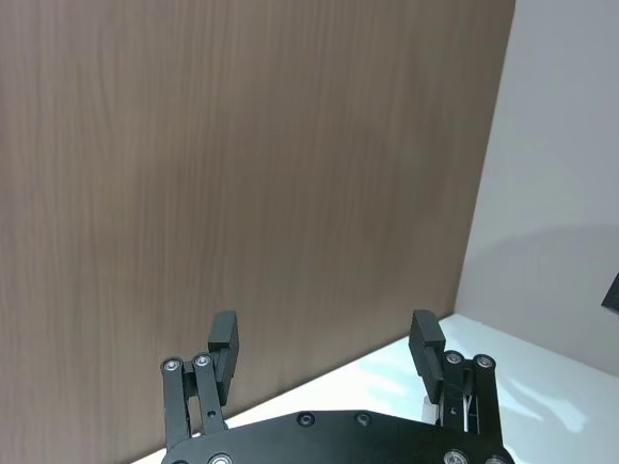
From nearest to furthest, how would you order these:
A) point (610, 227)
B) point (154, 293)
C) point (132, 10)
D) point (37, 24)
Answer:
point (37, 24), point (132, 10), point (154, 293), point (610, 227)

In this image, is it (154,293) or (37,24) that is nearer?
(37,24)

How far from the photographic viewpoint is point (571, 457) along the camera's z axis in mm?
468

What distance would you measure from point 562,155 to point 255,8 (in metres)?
0.556

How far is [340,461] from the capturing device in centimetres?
12.2

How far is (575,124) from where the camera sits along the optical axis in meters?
0.657

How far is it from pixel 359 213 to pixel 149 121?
0.964ft

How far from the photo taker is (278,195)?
44.2cm

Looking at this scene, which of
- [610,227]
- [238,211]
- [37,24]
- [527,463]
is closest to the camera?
[37,24]

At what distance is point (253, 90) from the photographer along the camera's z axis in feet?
1.276

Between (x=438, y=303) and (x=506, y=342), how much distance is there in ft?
0.443

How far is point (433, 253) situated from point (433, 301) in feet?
0.347

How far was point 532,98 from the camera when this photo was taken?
0.698 metres

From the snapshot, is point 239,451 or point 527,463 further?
point 527,463

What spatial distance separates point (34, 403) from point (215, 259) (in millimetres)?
183

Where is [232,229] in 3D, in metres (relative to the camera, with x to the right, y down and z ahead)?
(-0.076, -0.002, 0.412)

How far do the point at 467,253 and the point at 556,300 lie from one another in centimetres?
17.2

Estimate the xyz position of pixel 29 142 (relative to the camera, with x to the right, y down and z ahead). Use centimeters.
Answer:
(-18.6, -6.0, 27.7)

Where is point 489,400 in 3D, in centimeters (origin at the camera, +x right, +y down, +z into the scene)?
(6.1, 5.7, 14.0)

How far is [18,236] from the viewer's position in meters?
0.285

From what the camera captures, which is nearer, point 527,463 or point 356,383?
point 527,463

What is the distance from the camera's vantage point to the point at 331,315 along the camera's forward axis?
0.563 meters

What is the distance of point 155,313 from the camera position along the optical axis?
37.5 centimetres
